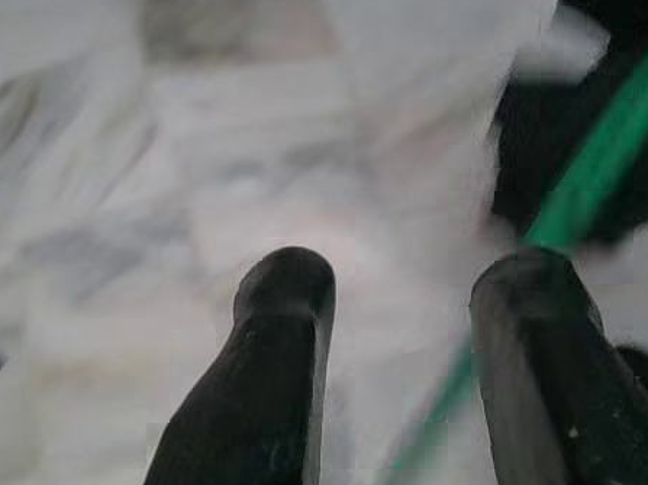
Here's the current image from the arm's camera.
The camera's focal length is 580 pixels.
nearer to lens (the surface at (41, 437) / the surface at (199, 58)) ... surface at (41, 437)
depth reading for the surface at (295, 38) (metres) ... 0.930
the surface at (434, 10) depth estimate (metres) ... 0.915
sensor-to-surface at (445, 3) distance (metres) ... 0.916
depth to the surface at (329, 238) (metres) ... 0.814
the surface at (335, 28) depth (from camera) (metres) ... 0.927
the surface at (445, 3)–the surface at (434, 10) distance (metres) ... 0.022
